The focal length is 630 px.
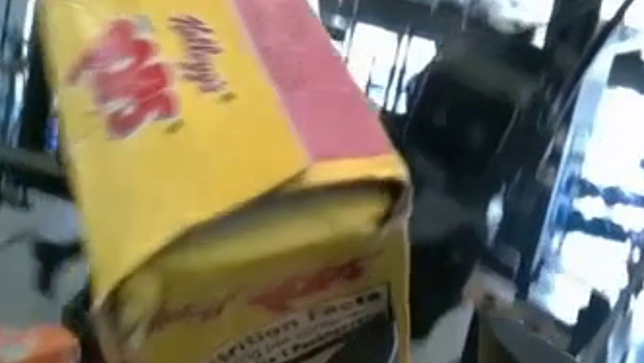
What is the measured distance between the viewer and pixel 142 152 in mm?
97

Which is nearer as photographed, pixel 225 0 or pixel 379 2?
pixel 225 0

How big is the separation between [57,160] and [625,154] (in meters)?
4.24

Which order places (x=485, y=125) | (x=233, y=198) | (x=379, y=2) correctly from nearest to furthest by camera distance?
(x=233, y=198) < (x=485, y=125) < (x=379, y=2)

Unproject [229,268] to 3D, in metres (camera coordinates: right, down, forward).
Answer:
(-0.013, 0.013, 0.093)

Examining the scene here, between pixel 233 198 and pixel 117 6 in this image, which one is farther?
pixel 117 6

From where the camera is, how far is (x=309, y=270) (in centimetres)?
9.9

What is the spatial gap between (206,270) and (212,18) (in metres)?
0.04

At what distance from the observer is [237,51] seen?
0.10m

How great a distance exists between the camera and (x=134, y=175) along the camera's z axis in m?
0.10

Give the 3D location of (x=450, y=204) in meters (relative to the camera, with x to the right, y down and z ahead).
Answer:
(0.056, 0.010, 0.267)

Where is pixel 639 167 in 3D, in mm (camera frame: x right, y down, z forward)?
(2316, -103, 4420)

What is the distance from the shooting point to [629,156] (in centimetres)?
443.9

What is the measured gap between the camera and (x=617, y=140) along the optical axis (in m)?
4.45

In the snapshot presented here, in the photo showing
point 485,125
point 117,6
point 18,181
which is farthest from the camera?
point 18,181

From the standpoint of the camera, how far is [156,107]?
100 mm

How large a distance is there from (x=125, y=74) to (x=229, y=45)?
0.02 metres

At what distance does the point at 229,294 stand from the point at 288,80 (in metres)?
0.04

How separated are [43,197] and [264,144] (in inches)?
46.58

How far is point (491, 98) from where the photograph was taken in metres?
0.26

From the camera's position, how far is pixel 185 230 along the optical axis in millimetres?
90
